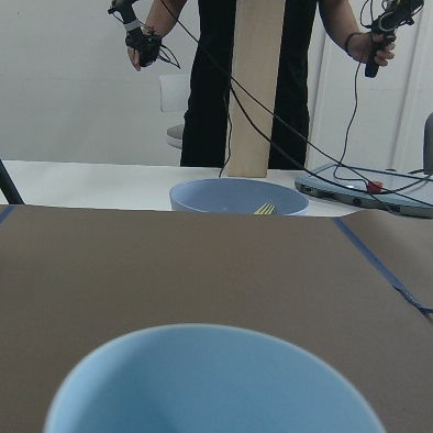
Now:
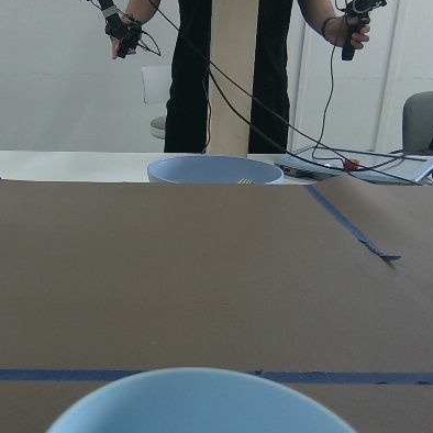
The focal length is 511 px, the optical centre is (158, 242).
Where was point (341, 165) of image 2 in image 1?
[364, 187]
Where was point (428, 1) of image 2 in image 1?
out of view
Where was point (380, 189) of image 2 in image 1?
[414, 226]
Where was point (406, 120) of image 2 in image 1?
[427, 136]
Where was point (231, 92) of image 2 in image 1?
[252, 109]
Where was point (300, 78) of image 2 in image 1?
[319, 88]
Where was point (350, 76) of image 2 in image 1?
[369, 87]
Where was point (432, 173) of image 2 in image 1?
out of view
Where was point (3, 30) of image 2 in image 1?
[22, 35]
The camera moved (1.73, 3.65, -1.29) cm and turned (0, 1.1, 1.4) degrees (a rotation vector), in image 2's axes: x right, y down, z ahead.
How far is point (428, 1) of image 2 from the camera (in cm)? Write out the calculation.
Match in image 1: out of view, so can't triangulate
Estimated depth ≈ 228.6 cm
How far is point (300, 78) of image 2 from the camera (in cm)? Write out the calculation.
Match in image 1: (319, 88)
Lens distortion: small
Without the rotation = (319, 88) rotated by (0, -1.1, -1.4) degrees = (305, 85)
Shift in y = 85 − 78 = 7 px, too small to triangulate
Estimated depth ≈ 238.6 cm
